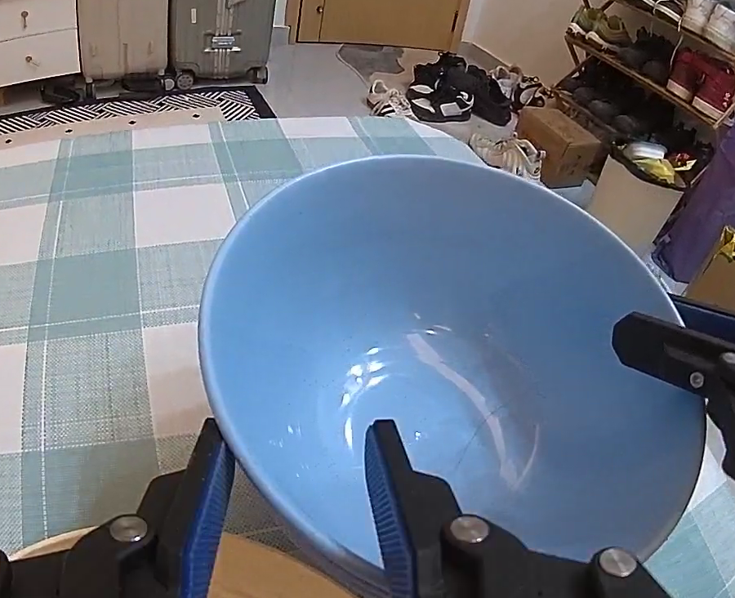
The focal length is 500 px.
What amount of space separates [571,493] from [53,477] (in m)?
0.276

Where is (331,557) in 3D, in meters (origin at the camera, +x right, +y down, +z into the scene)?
(-0.007, 0.064, 0.112)

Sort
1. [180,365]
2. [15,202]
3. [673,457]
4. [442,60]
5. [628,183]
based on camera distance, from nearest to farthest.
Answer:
[673,457], [180,365], [15,202], [628,183], [442,60]

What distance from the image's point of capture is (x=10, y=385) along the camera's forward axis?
0.268 metres

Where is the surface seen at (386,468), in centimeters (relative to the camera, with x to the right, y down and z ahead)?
(0.5, 3.7, 10.6)

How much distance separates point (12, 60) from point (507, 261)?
2056 millimetres

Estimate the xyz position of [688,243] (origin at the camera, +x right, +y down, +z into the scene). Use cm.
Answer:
(116.8, -19.7, 153.0)

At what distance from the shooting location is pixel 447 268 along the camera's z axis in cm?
25.6

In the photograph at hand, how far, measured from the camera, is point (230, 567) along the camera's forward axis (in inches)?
7.92

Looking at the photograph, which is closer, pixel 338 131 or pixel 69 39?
pixel 338 131

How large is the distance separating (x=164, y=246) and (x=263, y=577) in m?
0.290

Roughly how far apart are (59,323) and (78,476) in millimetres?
126

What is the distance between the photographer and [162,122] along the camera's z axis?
1588 mm

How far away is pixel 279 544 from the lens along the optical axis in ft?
0.812

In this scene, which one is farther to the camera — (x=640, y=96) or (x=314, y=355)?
(x=640, y=96)

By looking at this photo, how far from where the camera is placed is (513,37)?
2549mm

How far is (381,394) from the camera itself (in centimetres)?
23.5

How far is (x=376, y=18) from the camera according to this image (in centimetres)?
258.4

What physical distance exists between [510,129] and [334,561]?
2.237 m

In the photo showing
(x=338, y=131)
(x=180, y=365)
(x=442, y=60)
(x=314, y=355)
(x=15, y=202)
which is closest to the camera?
(x=314, y=355)

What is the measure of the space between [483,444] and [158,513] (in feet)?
0.580

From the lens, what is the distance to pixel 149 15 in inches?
61.82

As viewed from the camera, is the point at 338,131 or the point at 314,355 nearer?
the point at 314,355
